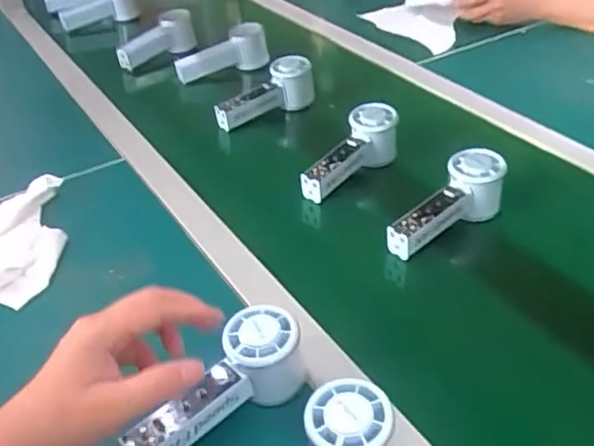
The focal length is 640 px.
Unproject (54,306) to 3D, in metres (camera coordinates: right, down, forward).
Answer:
(-0.232, 0.080, 0.613)

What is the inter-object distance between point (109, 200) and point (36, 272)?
0.406 ft

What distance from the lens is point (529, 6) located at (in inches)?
42.40

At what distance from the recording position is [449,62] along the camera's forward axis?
3.434ft

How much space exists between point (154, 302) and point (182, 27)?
2.459 ft

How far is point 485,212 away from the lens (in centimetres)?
68.5

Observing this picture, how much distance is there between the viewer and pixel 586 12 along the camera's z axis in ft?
3.473

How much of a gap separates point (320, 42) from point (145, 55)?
0.349 metres

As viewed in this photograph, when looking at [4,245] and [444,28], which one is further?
[444,28]

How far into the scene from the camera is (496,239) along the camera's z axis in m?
0.685

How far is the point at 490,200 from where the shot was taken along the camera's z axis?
0.672 m

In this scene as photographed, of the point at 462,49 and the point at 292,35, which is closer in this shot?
the point at 462,49

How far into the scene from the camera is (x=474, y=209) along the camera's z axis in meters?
0.683

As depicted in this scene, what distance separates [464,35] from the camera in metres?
1.110

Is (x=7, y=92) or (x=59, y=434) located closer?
(x=59, y=434)

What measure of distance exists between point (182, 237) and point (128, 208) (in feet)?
0.271

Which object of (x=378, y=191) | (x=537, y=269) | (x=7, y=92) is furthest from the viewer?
(x=7, y=92)

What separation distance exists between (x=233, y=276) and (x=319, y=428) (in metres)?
0.257

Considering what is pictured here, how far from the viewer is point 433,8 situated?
1152 mm

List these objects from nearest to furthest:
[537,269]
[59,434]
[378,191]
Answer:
[59,434] < [537,269] < [378,191]

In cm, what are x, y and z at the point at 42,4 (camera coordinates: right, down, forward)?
(-50.6, -43.4, 126.7)

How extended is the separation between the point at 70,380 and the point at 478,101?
722 mm

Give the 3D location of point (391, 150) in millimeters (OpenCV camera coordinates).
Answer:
(115, -87, 785)
